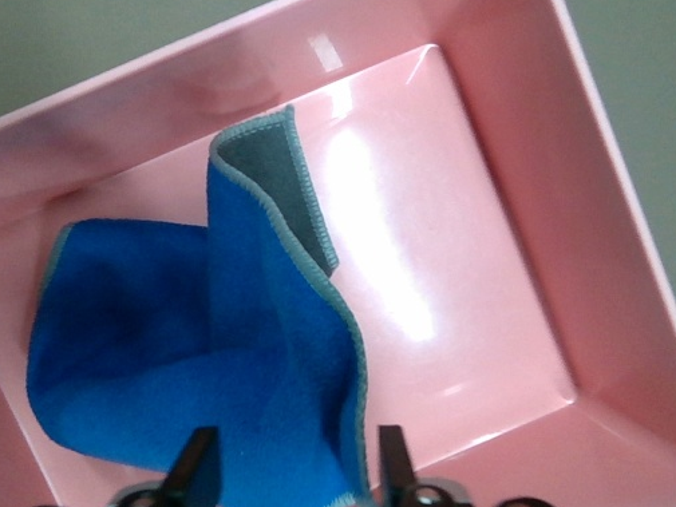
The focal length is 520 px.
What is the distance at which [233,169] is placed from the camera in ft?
0.693

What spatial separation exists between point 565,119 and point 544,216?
0.061 metres

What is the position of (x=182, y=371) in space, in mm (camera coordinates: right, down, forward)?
(-70, 53, 232)

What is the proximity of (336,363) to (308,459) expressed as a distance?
38 millimetres

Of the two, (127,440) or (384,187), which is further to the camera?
(384,187)

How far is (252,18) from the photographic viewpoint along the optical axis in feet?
0.603

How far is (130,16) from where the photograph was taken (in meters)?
0.276

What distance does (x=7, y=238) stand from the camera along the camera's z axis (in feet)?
0.911

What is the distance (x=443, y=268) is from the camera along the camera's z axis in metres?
0.291

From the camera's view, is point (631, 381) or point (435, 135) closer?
point (631, 381)

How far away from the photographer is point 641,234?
0.628ft

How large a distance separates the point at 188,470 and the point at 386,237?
183mm

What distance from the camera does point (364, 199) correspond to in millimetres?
286

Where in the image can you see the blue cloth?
(197, 353)

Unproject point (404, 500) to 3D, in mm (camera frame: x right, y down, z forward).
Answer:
(15, 55, 114)

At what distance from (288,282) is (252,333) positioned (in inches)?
1.57

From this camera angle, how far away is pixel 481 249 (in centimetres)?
29.1

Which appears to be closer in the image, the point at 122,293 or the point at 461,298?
the point at 122,293

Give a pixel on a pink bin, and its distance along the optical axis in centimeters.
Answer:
(600, 205), 20.8 centimeters
